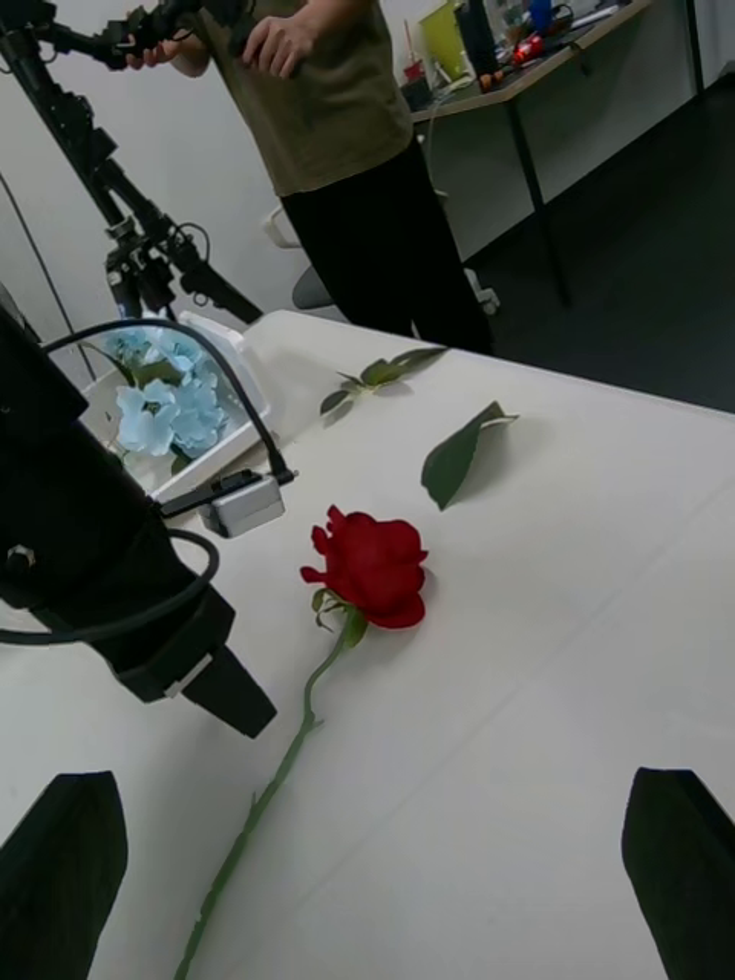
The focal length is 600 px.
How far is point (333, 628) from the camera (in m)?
0.44
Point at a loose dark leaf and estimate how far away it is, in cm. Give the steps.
Location: (461, 454)
Edge pixels: (429, 493), (497, 402)
Size in the image = √((497 - 429)² + (493 - 402)²) = 114 px
Physical size ≈ 9.3 cm
Depth = focal length × physical size / size in the image = 600 × 9.3 / 114 = 48.9 cm
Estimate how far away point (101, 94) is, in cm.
185.8
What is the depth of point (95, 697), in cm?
50.5
